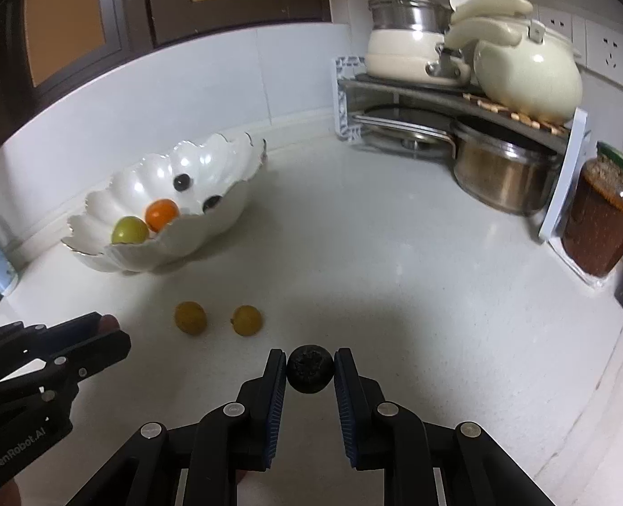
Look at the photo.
Question: Please estimate how far the spot at <415, 224> lies from the small dark round fruit at <310, 369>. Report lengths in cm.
Answer: 22.8

Question: Which one is more distant from the lens: the small dark round fruit at <310, 369> or the spot at <246, 149>?
Answer: spot at <246, 149>

Question: depth of the spot at <81, 266>
Report lengths in cm.
Answer: 30.1

